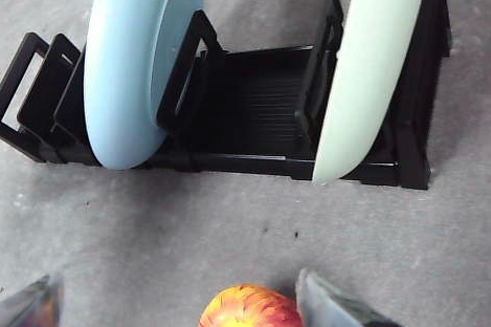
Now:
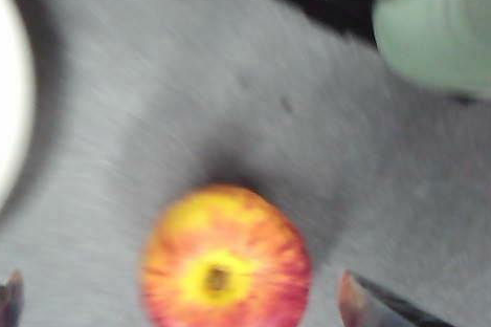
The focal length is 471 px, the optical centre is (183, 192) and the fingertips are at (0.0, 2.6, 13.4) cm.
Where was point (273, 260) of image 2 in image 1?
[260, 315]
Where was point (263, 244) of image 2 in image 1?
[252, 307]
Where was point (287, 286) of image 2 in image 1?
out of view
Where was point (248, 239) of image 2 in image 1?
[243, 307]
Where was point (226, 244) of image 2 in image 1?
[232, 314]
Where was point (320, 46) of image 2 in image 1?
[308, 192]
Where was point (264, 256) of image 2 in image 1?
[254, 314]
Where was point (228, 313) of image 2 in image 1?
out of view
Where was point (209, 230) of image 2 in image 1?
[222, 308]
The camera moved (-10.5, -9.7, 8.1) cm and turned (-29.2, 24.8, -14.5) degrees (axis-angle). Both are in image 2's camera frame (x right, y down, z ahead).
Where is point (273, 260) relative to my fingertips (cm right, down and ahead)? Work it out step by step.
Match in image 1: (260, 315)
Lens distortion: small
Corrected for the turn = (260, 315) rotated by (29.2, -24.8, 14.5) degrees = (47, 57)
Shift in x = 47 - 273 = -226 px
Pixels from centre = 47 - 183 = -136 px
Depth = (focal length * move right - pixels from centre * move ahead) / shift = (471 * (-10.5) - (-136) * 8.1) / (-226) = (-4945.5 - (-1101.6)) / (-226) = -3843.9 / (-226) = 17.0 cm
Right of the camera = (x - centre x) * depth / focal length = (273 - 183) * 17.0 / 471 = 3.2 cm
Down from the camera = (y - centre y) * depth / focal length = (260 - 192) * 17.0 / 471 = 2.5 cm
Offset = (right, down, depth) - fingertips = (3.2, 2.5, 17.0) - (0.0, 2.6, 13.4) = (3.2, -0.1, 3.6) cm
Between the fingers? no
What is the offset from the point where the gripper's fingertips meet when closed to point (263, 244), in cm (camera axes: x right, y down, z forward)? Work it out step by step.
Match in image 1: (252, 307)
Lens distortion: small
Corrected for the turn = (252, 307) rotated by (29.2, -24.8, 14.5) degrees = (41, 46)
Shift in x = 41 - 263 = -222 px
Pixels from centre = 41 - 183 = -142 px
Depth = (focal length * move right - pixels from centre * move ahead) / shift = (471 * (-10.5) - (-142) * 8.1) / (-222) = (-4945.5 - (-1150.2)) / (-222) = -3795.3 / (-222) = 17.1 cm
Right of the camera = (x - centre x) * depth / focal length = (263 - 183) * 17.1 / 471 = 2.9 cm
Down from the camera = (y - centre y) * depth / focal length = (244 - 192) * 17.1 / 471 = 1.9 cm
Offset = (right, down, depth) - fingertips = (2.9, 1.9, 17.1) - (0.0, 2.6, 13.4) = (2.9, -0.7, 3.7) cm
Between the fingers? no
